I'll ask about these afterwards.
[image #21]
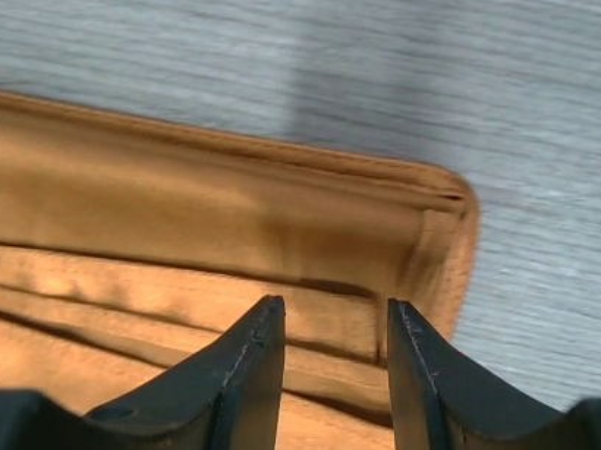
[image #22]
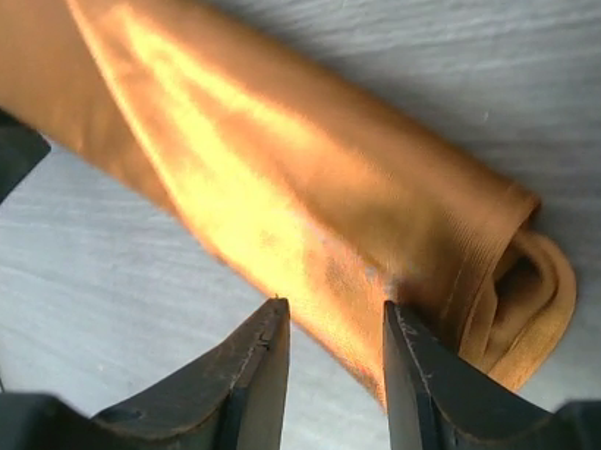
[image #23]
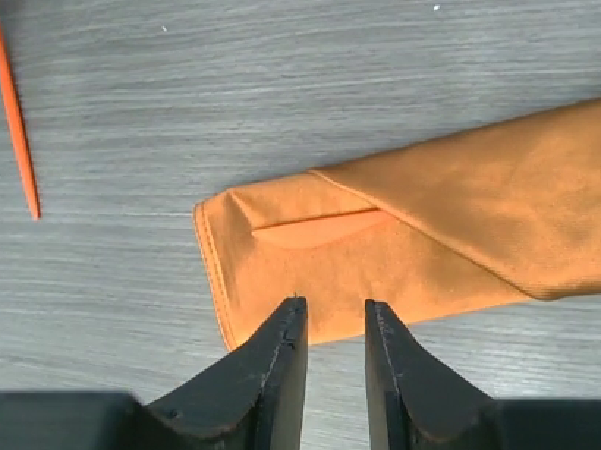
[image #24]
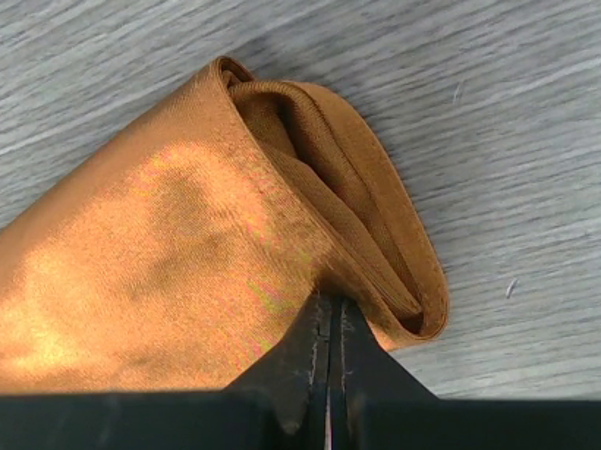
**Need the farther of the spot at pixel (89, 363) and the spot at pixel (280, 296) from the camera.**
spot at pixel (89, 363)

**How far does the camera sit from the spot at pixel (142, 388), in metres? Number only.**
0.173

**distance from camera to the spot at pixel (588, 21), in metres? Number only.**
0.117

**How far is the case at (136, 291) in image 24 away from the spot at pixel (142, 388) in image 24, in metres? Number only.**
0.035

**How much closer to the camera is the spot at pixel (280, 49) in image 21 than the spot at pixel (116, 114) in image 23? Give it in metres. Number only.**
0.203

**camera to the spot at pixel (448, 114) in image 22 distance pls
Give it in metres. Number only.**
0.135

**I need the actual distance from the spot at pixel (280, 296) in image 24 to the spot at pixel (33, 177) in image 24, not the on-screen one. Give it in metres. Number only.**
0.086

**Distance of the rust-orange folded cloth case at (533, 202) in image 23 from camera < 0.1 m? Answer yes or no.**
no

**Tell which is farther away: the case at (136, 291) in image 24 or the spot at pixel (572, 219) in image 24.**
case at (136, 291) in image 24

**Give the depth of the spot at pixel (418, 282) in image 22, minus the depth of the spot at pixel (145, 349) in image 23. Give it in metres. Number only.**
-0.218

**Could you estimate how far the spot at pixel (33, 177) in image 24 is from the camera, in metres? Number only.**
0.177

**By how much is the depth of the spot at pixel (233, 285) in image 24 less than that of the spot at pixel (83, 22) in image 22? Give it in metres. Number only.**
0.044

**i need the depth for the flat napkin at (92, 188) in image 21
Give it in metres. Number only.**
0.167

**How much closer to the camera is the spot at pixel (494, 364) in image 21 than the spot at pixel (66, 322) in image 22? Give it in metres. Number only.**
0.213

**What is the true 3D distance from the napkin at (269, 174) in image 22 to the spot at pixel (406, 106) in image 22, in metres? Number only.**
0.043

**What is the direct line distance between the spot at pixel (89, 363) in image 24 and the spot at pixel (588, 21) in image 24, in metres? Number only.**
0.158

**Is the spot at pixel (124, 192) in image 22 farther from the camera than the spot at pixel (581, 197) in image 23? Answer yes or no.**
yes

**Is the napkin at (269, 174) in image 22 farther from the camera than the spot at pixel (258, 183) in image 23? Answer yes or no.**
no

